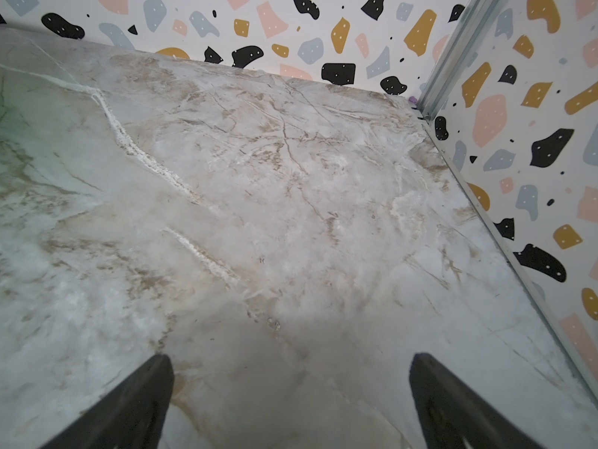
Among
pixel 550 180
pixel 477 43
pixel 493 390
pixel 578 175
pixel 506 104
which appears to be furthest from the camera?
pixel 477 43

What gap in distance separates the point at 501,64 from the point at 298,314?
411mm

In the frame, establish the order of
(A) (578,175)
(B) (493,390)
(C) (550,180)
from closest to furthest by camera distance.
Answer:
(B) (493,390), (A) (578,175), (C) (550,180)

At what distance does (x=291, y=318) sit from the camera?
0.166 m

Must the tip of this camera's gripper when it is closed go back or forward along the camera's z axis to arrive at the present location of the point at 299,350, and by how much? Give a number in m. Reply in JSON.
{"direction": "forward", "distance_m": 0.060}

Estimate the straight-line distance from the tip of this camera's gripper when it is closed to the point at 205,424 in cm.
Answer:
7.0

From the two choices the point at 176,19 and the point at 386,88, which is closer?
the point at 176,19

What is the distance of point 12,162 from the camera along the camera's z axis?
19.3cm

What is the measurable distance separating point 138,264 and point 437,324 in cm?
21.4

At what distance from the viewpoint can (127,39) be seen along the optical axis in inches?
14.04

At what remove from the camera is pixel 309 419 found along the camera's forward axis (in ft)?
0.447

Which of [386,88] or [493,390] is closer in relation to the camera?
[493,390]

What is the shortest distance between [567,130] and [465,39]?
19.9 cm

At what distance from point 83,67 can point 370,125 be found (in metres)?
0.357

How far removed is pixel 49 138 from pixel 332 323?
0.916 ft

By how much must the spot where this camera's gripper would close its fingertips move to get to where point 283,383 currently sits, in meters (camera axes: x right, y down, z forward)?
(-0.007, 0.034, 0.048)

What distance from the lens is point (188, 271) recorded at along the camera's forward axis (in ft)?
0.557

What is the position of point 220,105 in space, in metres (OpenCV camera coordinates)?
(-0.095, -0.133, 0.298)

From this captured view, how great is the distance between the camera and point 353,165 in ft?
0.918

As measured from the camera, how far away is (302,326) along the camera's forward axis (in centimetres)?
16.5

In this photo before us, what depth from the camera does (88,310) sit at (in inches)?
5.67

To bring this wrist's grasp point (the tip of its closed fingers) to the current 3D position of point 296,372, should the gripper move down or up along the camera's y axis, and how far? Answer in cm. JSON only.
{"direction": "down", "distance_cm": 3.1}

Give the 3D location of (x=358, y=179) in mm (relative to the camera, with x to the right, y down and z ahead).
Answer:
(62, -45, 267)

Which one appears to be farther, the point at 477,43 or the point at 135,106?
the point at 477,43

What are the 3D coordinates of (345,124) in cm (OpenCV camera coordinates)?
(6.0, -12.1, 32.8)

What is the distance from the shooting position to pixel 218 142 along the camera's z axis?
0.839 feet

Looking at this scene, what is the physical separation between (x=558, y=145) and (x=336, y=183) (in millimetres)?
246
